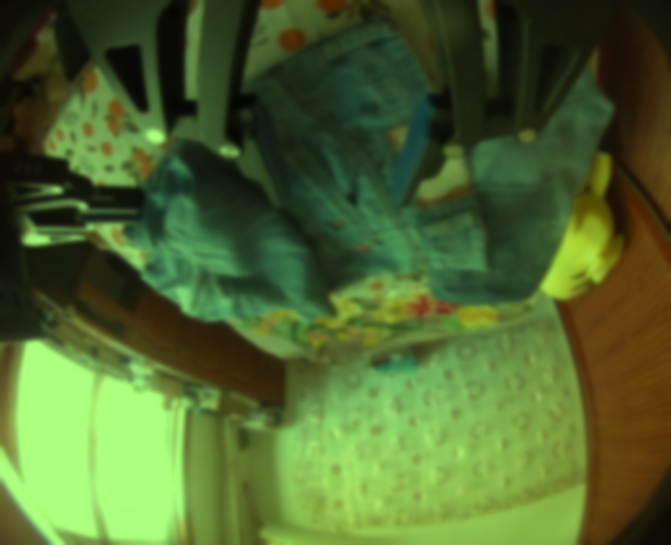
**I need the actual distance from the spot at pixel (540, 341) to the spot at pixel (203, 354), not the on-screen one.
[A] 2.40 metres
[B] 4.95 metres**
A

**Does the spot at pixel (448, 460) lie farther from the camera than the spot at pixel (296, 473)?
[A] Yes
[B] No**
B

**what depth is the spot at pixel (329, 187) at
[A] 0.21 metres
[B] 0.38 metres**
A

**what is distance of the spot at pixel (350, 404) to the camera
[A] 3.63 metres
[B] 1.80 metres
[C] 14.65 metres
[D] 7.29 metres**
B

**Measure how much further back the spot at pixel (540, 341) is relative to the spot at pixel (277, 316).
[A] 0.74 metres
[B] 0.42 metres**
B

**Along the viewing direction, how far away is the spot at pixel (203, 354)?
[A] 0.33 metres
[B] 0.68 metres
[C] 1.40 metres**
C

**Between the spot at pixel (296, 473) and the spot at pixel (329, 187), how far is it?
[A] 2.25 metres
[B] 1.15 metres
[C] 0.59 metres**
A

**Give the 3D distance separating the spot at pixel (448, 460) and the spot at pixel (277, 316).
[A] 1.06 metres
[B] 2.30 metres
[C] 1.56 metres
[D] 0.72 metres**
C

